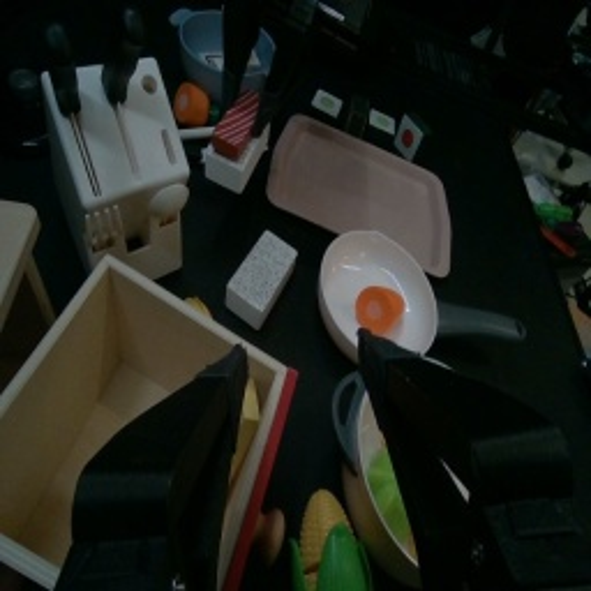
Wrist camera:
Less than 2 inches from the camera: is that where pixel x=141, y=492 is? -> Nope
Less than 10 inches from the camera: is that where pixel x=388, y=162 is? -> Nope
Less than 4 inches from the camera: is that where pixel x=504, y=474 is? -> Yep
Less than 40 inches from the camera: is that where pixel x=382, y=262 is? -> Yep
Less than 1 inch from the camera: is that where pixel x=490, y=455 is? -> Nope
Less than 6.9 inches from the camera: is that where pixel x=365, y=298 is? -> Nope
